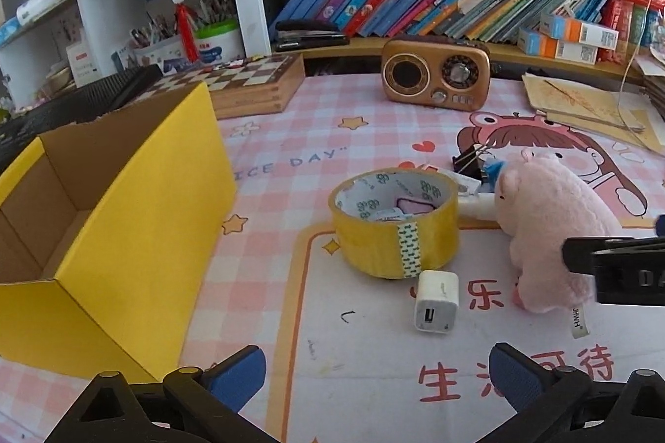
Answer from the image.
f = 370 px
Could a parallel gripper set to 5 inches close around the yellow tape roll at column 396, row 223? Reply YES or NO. YES
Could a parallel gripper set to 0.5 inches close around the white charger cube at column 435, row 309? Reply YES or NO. NO
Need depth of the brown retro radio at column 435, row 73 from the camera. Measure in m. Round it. approx. 0.41 metres
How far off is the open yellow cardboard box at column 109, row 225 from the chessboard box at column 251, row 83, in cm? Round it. approx. 35 centimetres
